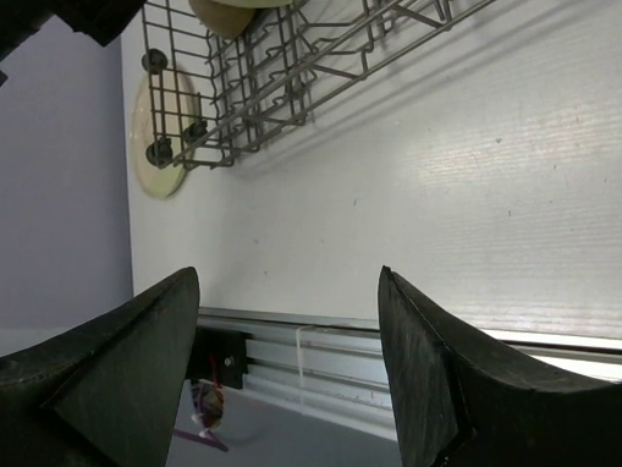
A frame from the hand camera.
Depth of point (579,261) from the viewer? 30.9 cm
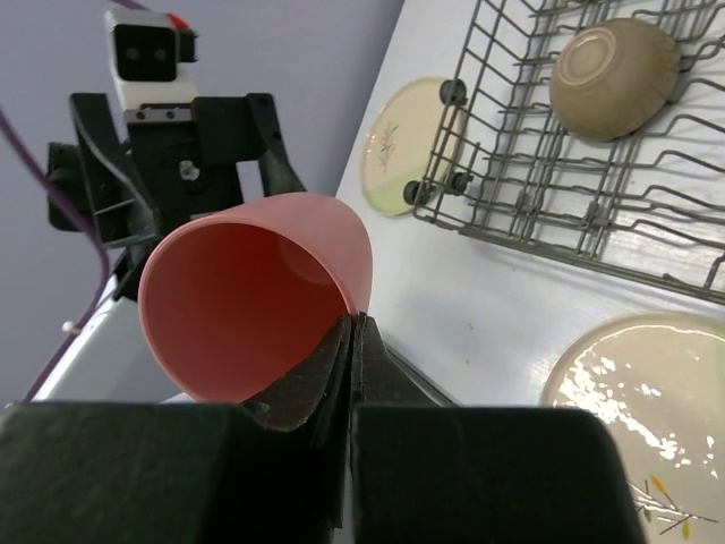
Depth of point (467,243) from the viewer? 54.9 cm
